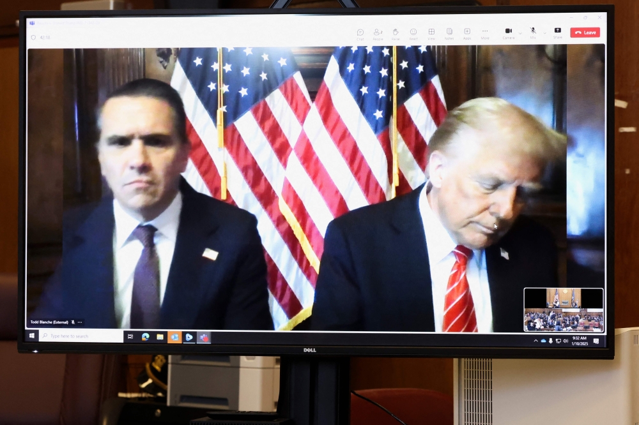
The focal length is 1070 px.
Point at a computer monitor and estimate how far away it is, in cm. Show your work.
Pixel: (318, 180)
Edge pixels: (23, 180), (609, 180)
Apparent size = 609 - 23 = 586 px
True size ≈ 128.0 cm
Distance from the camera = focal length * true size / apparent size = 1070 * 128.0 / 586 = 233.7 cm
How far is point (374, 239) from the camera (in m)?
2.325
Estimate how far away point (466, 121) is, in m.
2.331
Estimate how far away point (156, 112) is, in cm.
238.6
